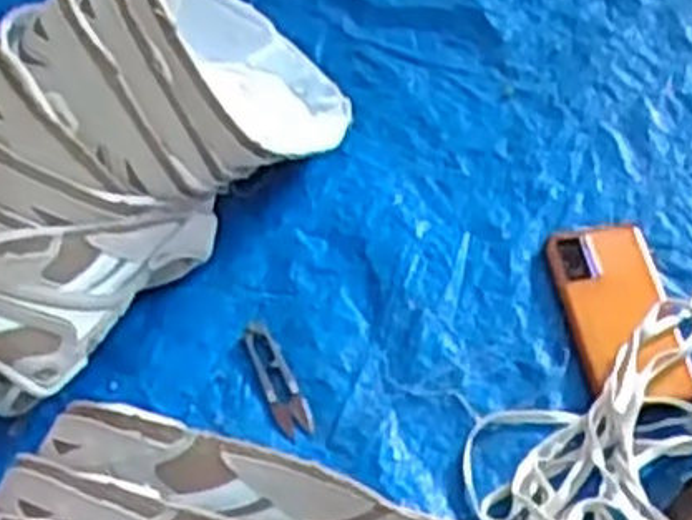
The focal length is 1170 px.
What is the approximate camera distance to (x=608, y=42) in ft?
3.409

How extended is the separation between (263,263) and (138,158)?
5.85 inches

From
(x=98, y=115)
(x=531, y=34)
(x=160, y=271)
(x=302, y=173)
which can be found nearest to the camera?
(x=98, y=115)

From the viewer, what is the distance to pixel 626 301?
0.847m

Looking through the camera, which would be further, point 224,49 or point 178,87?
point 224,49

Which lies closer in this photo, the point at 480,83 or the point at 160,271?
the point at 160,271

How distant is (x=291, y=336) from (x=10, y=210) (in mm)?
214

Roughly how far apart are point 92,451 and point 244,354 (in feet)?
0.758

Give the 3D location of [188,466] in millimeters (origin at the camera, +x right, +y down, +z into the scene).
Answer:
(-82, 108, 614)

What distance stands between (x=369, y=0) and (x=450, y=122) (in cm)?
16.9

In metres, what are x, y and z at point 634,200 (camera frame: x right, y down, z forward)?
(0.231, -0.048, 0.926)

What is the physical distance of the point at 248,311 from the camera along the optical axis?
87.1cm

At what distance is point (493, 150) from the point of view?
0.966 meters

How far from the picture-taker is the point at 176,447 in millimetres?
614

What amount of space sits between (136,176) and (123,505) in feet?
0.854

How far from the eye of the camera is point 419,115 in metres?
0.992

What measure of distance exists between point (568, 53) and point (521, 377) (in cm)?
34.5

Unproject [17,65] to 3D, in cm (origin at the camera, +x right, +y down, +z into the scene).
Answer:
(-21.1, -12.4, 76.8)

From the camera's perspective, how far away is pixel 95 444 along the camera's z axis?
62.3cm

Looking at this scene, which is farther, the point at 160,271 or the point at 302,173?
the point at 302,173

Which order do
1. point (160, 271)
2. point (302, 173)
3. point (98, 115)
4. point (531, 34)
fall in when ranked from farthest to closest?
1. point (531, 34)
2. point (302, 173)
3. point (160, 271)
4. point (98, 115)

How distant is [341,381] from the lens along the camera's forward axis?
821mm

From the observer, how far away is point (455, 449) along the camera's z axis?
78.7cm
